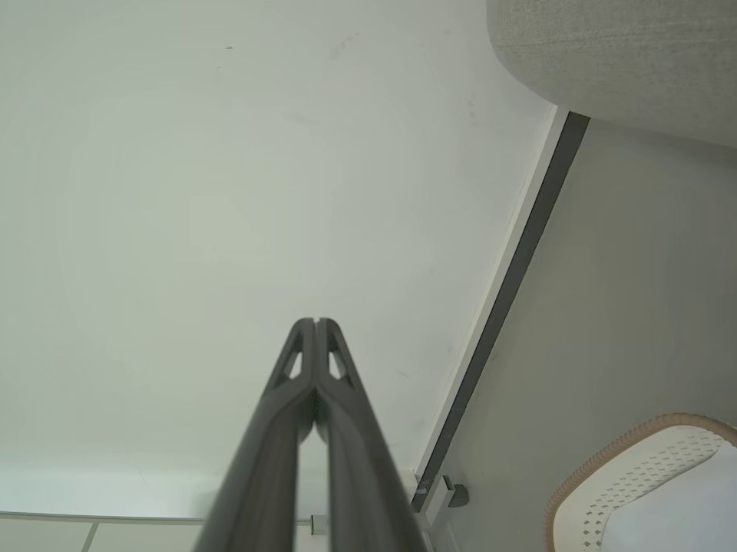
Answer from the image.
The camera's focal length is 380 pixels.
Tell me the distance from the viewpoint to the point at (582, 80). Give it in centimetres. Depth: 29.8 centimetres.
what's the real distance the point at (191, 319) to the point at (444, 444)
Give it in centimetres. 74.4 centimetres
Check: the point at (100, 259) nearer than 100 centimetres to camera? yep
